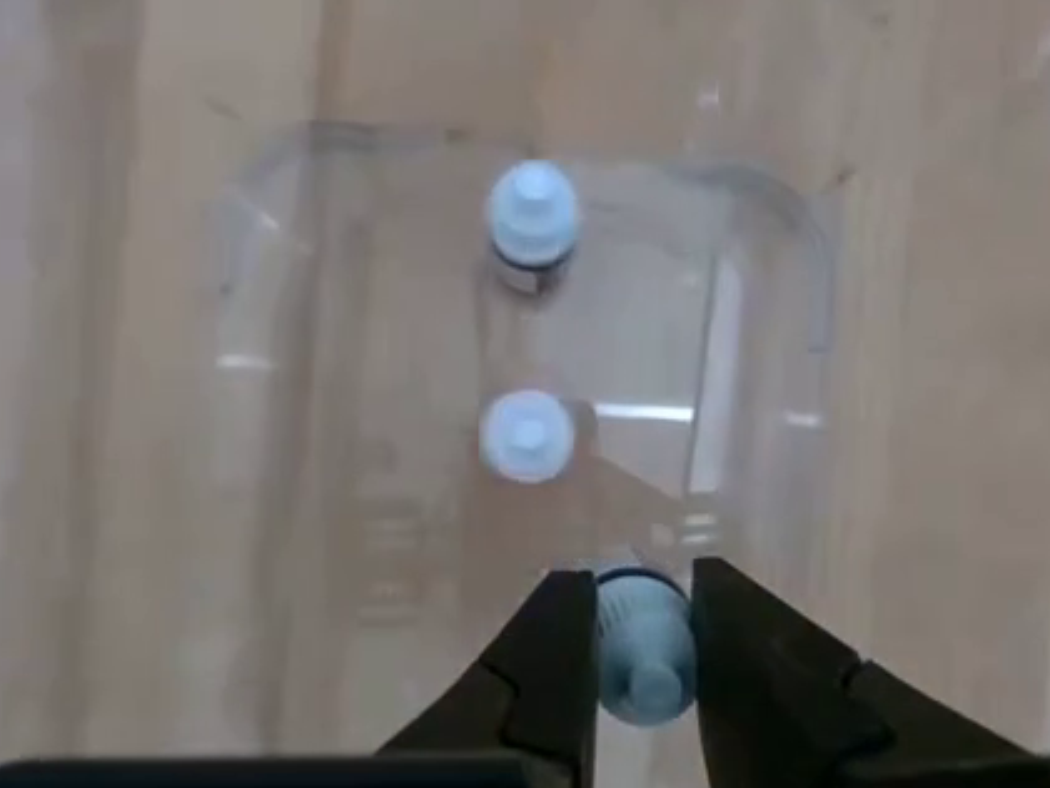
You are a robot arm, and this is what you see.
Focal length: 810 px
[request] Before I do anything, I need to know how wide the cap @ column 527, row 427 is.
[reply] approx. 1.8 centimetres
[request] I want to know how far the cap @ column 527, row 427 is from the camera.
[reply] approx. 14.9 centimetres
